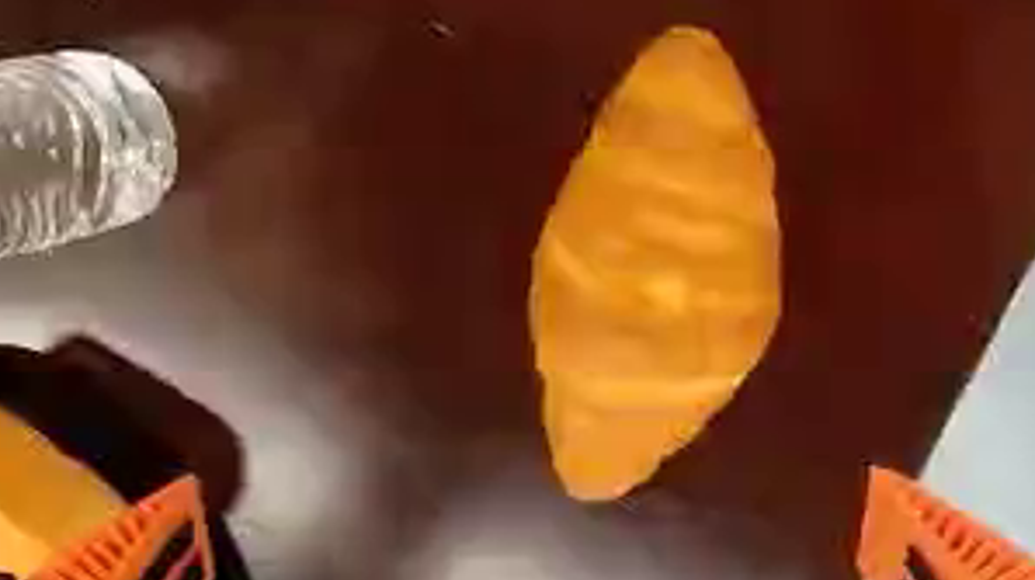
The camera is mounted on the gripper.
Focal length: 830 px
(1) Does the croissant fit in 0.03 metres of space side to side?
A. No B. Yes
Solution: A
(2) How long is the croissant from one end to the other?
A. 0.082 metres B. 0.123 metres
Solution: B
